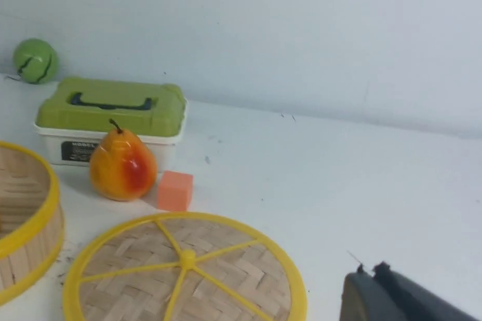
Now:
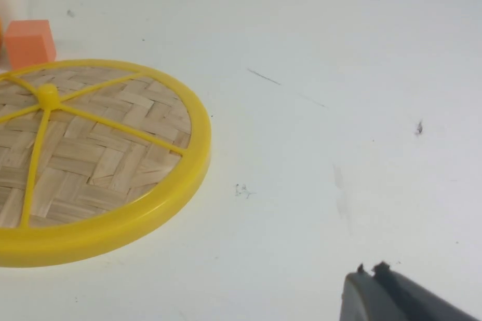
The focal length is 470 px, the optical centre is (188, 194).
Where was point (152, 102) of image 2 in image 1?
[263, 274]
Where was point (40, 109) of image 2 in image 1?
[179, 266]
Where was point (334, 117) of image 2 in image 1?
hidden
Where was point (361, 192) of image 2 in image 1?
out of view
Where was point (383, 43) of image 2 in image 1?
[476, 252]
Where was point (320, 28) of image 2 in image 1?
[421, 222]
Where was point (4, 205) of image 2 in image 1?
out of view
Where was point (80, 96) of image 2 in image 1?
[208, 258]
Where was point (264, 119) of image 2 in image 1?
hidden
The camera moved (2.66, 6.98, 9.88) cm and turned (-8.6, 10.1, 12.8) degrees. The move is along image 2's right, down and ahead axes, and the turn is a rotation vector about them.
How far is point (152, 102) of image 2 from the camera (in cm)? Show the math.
Same point in image 1: (263, 274)
Lens distortion: small
Corrected for the turn = (263, 274) rotated by (8.6, -10.1, -12.8) degrees = (187, 194)
Disparity in y = 194 - 102 = 92 px
Pixels from centre = 194 - 194 = 0 px
Depth = (focal length * move down - pixels from centre * move ahead) / disparity = (470 * 6.98 - 0 * 9.88) / 92 = (3280.6 - 0) / 92 = 3280.6 / 92 = 35.7 cm
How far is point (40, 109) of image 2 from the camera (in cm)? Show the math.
Same point in image 1: (179, 266)
Lens distortion: small
Corrected for the turn = (179, 266) rotated by (8.6, -10.1, -12.8) degrees = (105, 205)
Disparity in y = 205 - 109 = 96 px
Pixels from centre = 205 - 194 = 11 px
Depth = (focal length * move down - pixels from centre * move ahead) / disparity = (470 * 6.98 - 11 * 9.88) / 96 = (3280.6 - 108.68) / 96 = 3171.92 / 96 = 33.0 cm
